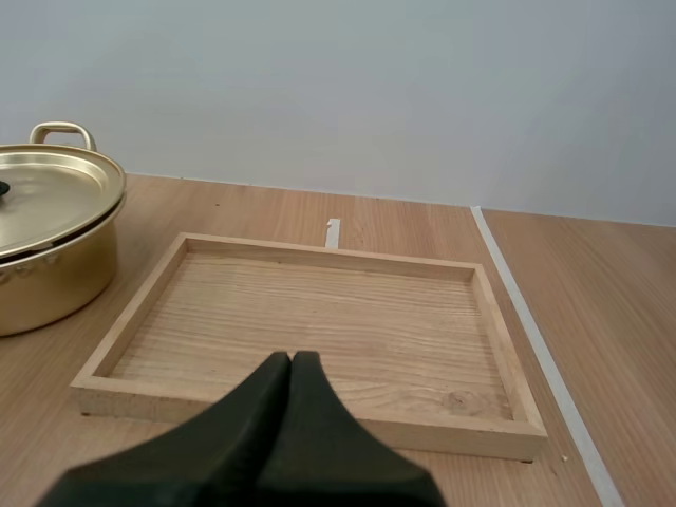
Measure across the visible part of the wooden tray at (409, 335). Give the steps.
Real size ≈ 25.9 cm
Edge pixels: (116, 321), (519, 364)
Size in pixels = sqrt((519 - 116)^2 + (364 - 321)^2) = 405 px
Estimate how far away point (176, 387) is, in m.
0.224
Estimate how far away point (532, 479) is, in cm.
22.2
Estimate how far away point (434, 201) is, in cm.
48.4
